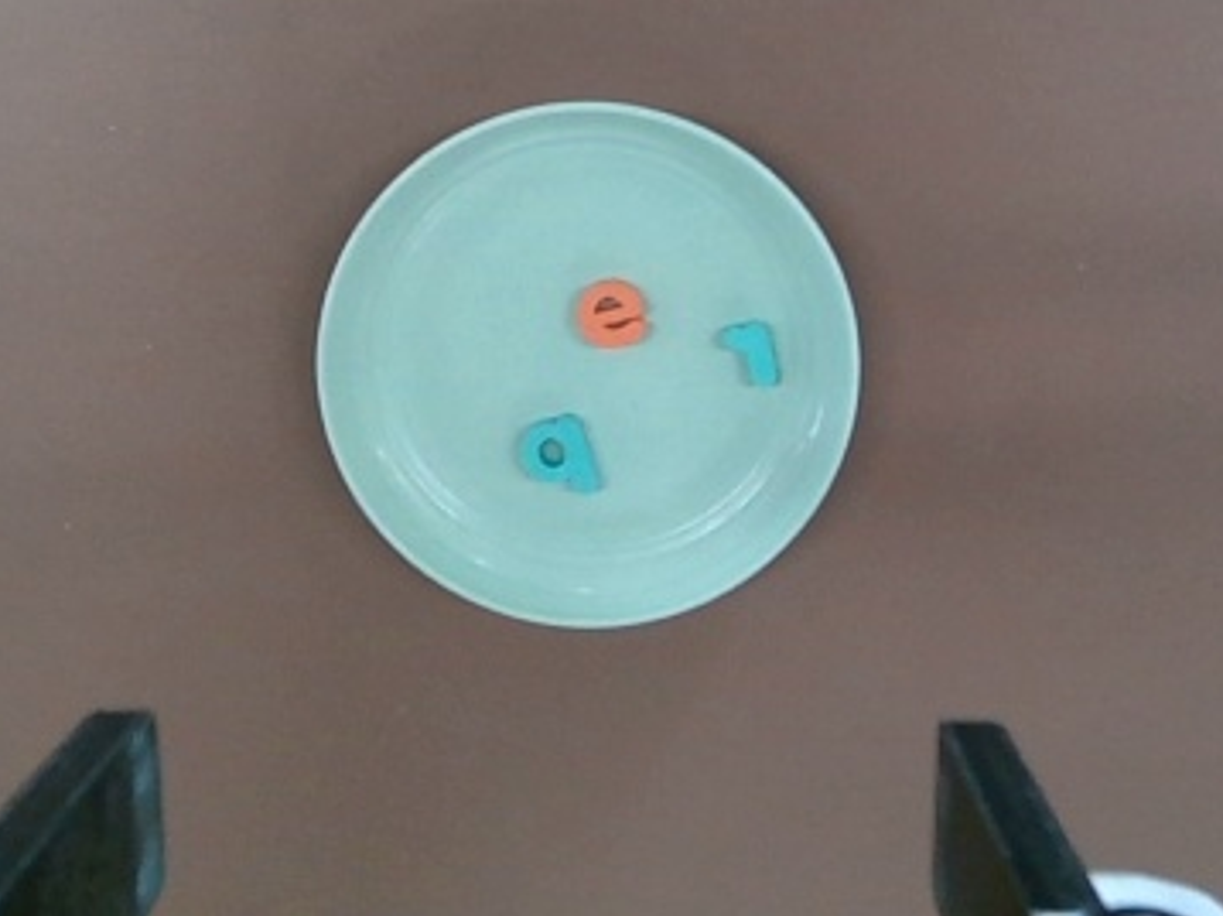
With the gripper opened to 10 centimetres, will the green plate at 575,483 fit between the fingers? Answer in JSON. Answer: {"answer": false}
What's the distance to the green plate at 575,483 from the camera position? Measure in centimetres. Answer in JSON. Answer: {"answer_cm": 51.6}
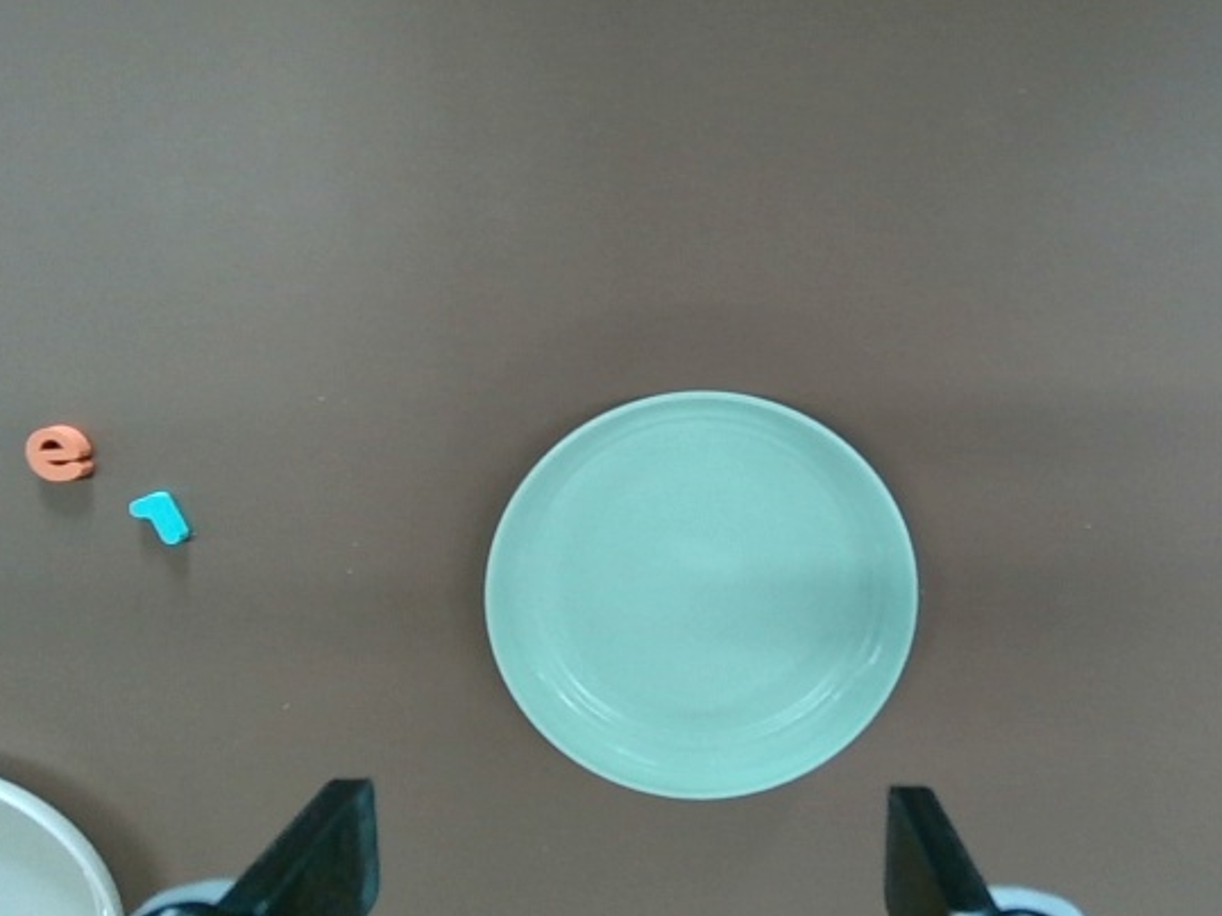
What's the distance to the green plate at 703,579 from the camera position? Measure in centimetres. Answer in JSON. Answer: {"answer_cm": 42.5}
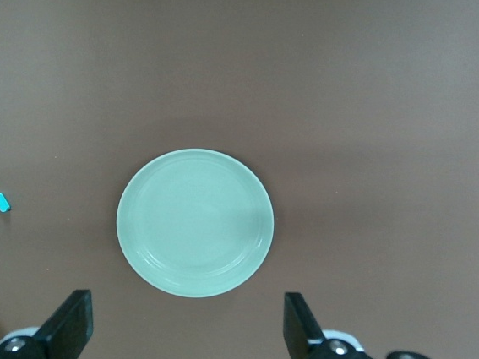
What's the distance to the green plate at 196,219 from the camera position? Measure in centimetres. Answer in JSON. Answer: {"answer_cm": 43.5}
